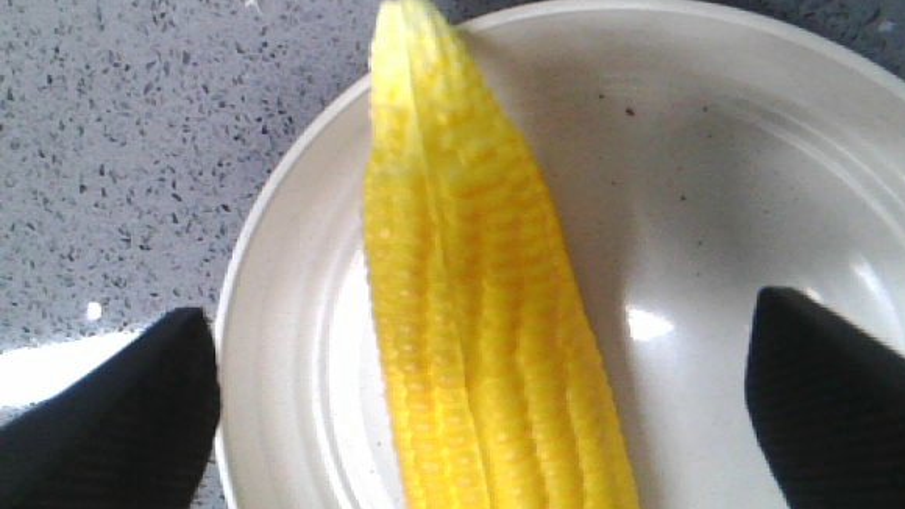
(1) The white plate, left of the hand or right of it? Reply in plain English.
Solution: Right, I think.
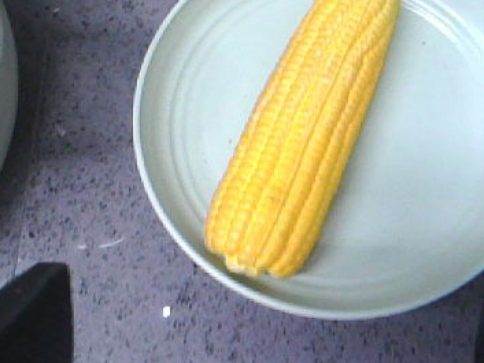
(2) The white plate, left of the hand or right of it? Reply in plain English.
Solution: Right, I think.
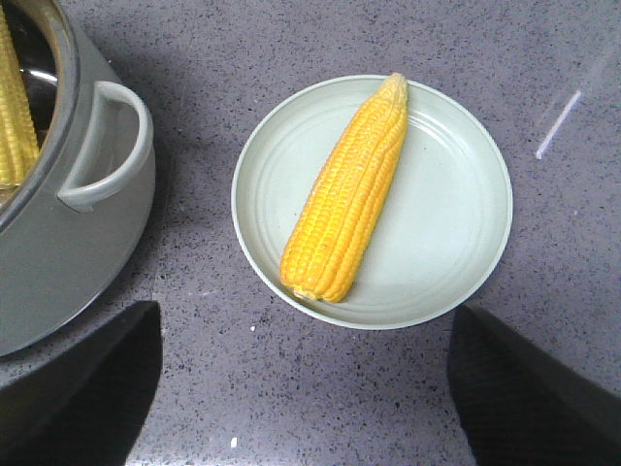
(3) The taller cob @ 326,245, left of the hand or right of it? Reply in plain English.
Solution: Right, I think.
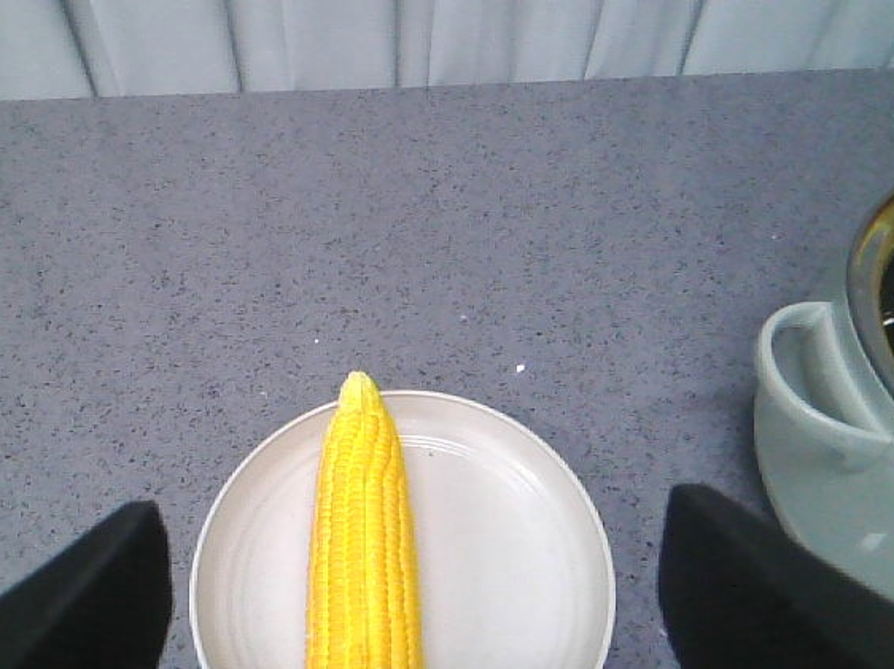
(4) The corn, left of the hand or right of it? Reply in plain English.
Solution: Left, I think.
